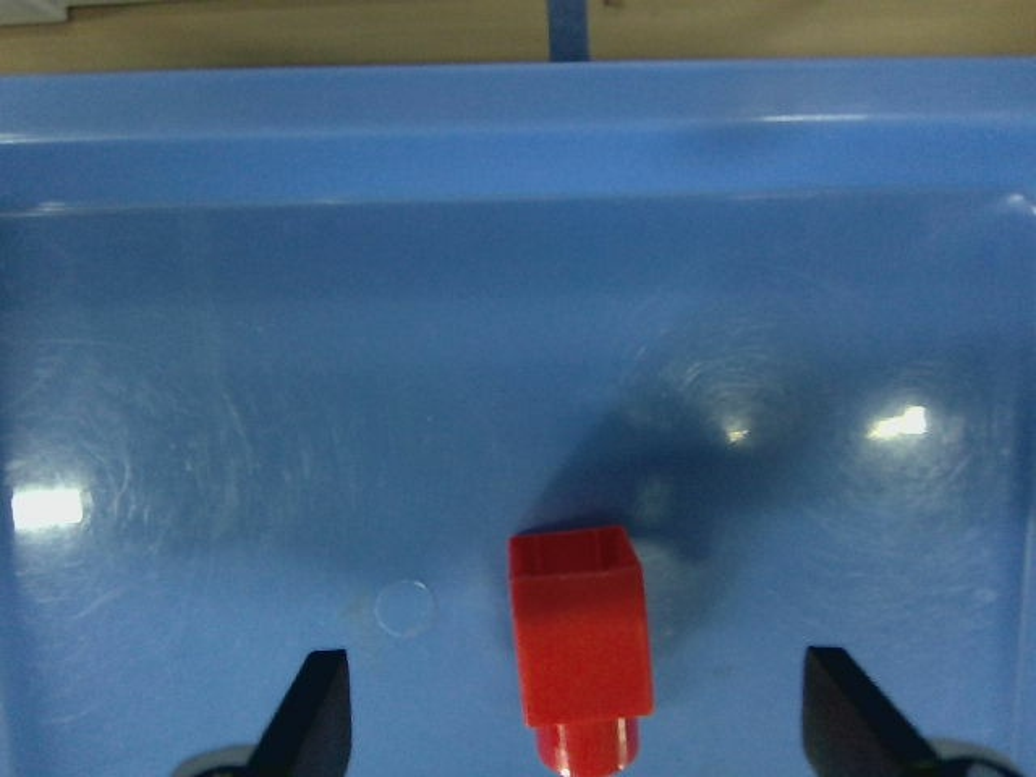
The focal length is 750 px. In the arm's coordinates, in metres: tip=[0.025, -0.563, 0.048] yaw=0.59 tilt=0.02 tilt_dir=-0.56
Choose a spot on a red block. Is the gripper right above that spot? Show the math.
Red block: pixel (577, 581)
Going straight down, the gripper lands at: (575, 636)
Error right in the image: about 0.001 m
Error up in the image: about 0.012 m
Image right, in the arm's axes = (cos(yaw), sin(yaw)) = (cos(0.59), sin(0.59)) = (0.831, 0.556)
Image up, in the arm's axes = (-sin(yaw), cos(yaw)) = (-0.556, 0.831)
Move = error right * image right + error up * image up = 0.001 * (0.831, 0.556) + 0.012 * (-0.556, 0.831) = (-0.006, 0.011) m
Target = tip + move = (0.025, -0.563) + (-0.006, 0.011) = (0.019, -0.552) m
Distance to move = sqrt((-0.006)^2 + 0.011^2) = 0.013 m
Lined up (within 0.02 m)? 0.013 < 0.02, so yes
